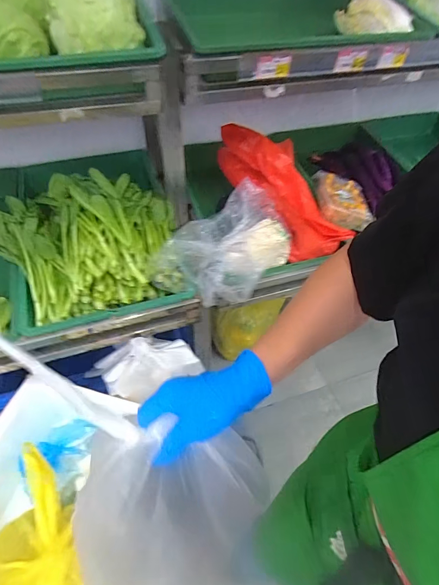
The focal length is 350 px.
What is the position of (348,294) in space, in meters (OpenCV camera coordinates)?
(0.142, 0.002, 0.384)

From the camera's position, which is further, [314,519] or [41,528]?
[41,528]

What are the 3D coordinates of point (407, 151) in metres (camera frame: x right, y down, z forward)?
(0.705, -0.530, 1.300)

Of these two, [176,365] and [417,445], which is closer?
[417,445]

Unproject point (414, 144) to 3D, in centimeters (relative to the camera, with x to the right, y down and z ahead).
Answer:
(73.8, -56.2, 130.9)

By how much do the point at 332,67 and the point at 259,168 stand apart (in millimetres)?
260

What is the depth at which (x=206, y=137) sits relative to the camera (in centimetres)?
104.8

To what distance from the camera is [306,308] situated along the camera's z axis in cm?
38.7

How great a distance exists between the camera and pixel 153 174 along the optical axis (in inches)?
44.57

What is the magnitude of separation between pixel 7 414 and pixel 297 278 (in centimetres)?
72.8

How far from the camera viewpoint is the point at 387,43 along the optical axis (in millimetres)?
741

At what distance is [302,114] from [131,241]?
0.656m

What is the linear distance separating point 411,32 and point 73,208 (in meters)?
0.838

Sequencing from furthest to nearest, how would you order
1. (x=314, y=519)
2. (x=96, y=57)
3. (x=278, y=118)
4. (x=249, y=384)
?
(x=278, y=118) → (x=96, y=57) → (x=314, y=519) → (x=249, y=384)

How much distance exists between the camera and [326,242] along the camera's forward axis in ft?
2.625

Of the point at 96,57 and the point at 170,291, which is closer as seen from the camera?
the point at 96,57

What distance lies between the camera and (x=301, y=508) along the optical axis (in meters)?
0.521

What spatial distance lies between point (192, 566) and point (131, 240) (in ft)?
1.850

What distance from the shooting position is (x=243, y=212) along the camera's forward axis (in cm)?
79.1

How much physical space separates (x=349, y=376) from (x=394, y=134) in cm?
90.3

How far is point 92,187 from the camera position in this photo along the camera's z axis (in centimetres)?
73.0

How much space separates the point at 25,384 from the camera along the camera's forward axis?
80.8 centimetres

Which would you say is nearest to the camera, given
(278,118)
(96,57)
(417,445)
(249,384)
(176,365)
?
(417,445)
